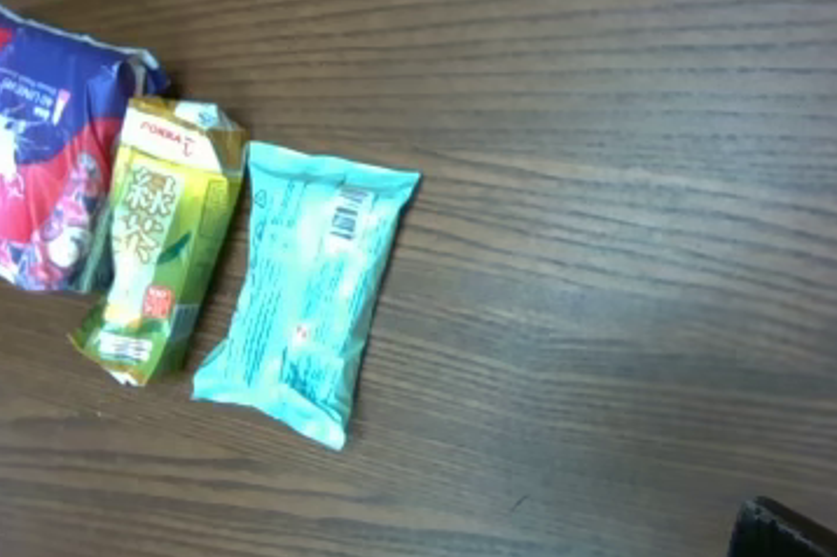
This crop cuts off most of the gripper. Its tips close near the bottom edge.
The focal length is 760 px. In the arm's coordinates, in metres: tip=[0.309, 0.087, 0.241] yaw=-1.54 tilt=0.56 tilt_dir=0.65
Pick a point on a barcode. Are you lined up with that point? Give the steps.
Barcode: pixel (354, 195)
Spot straight below the gripper: (557, 352)
Error right in the picture ≈ -0.089 m
Error up in the picture ≈ 0.070 m
Picture right, in the arm's axes = (cos(yaw), sin(yaw)) = (cos(-1.54), sin(-1.54)) = (0.031, -1.000)
Picture up, in the arm's axes = (-sin(yaw), cos(yaw)) = (1.000, 0.031)
Move = error right × picture right + error up × picture up = -0.089 × (0.031, -1.000) + 0.070 × (1.000, 0.031) = (0.067, 0.091) m
Target = tip + move = (0.309, 0.087) + (0.067, 0.091) = (0.376, 0.178) m
Distance to move = √(0.067² + 0.091²) = 0.113 m
Lined up (within 0.02 m)? 0.113 ≥ 0.02, so no
